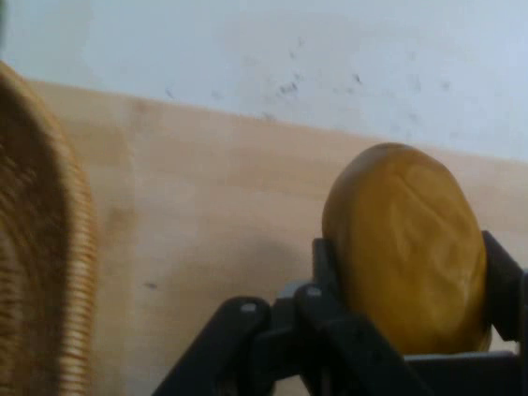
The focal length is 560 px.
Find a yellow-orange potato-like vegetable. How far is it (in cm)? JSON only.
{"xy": [400, 223], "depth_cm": 16.1}
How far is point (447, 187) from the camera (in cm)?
17.1
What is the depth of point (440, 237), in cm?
15.8
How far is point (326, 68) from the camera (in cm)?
36.2
